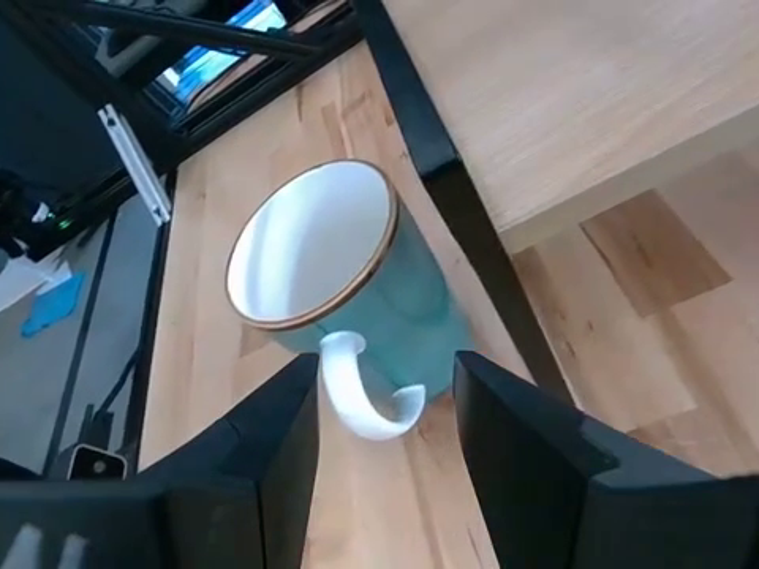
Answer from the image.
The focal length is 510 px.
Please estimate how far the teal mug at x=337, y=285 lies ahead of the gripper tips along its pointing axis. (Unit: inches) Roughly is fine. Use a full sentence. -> The forward distance from the fingertips along the approach axis to the teal mug at x=337, y=285 is 4 in.
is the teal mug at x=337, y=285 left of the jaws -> Yep.
